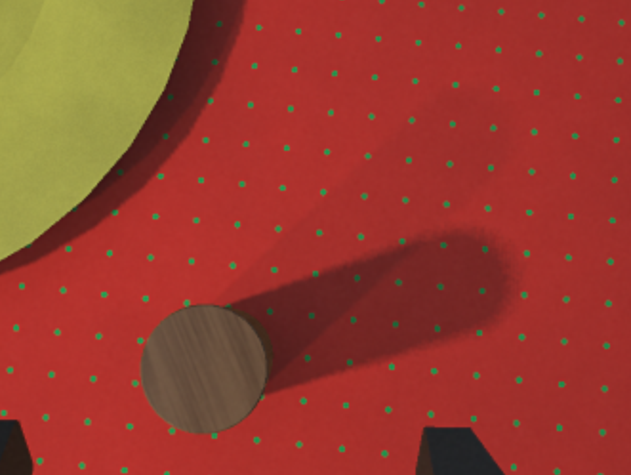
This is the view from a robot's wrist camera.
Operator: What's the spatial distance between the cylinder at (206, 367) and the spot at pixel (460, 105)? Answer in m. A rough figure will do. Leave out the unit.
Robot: 0.13
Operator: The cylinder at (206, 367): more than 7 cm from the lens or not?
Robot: Yes
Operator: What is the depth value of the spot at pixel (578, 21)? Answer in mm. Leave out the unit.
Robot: 265
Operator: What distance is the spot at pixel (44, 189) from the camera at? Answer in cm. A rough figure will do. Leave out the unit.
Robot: 24
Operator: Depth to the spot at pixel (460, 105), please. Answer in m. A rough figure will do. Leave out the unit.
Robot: 0.26
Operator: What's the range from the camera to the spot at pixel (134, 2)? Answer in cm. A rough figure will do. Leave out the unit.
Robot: 25
